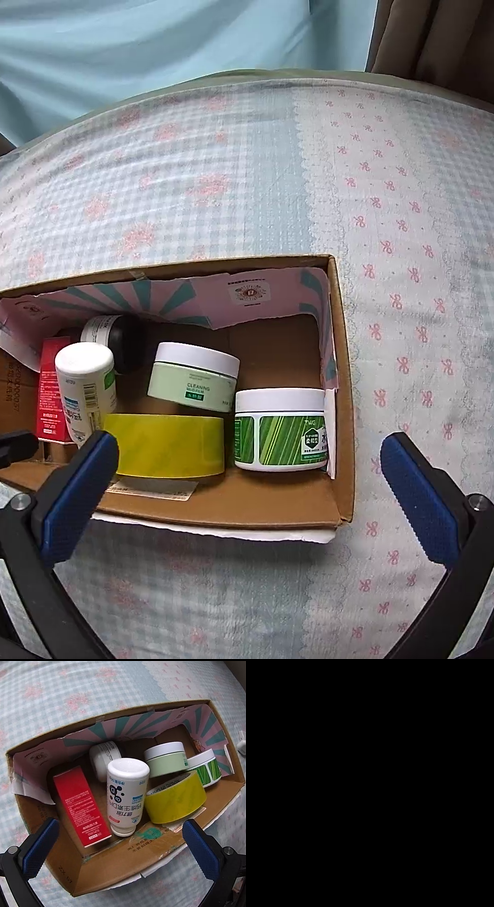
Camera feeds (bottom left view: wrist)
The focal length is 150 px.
Give me the depth of the pale green jar located at (165, 759).
Options: 5.6in | 7.9in | 3.9in | 2.8in
Answer: 7.9in
From the camera's point of view, is the white jar located at (104, 758) or the green-striped jar located at (204, 768) farther away?
Options: the white jar | the green-striped jar
Answer: the green-striped jar
How far from the camera would you say the spot at pixel (209, 861) is?
Options: 5.5in | 2.6in
Answer: 2.6in
What distance separates the yellow tape roll located at (176, 798) from the camera?
Options: 3.3in | 14.5in | 6.9in
Answer: 6.9in
Tell me which of the spot at pixel (123, 833) and the open cardboard box located at (121, 870) sits nearer to the lens.
Options: the open cardboard box located at (121, 870) | the spot at pixel (123, 833)
Answer: the open cardboard box located at (121, 870)
How much distance separates the camera from the white bottle located at (126, 796)?
Options: 11.6in | 6.5in
Answer: 6.5in
How far is the spot at pixel (230, 859) from me, looking through this camera?
Options: 3.7in | 1.4in | 2.2in | 6.0in
Answer: 2.2in
What is the depth value of the red carton located at (80, 806)?
Options: 4.7in | 7.2in
Answer: 7.2in
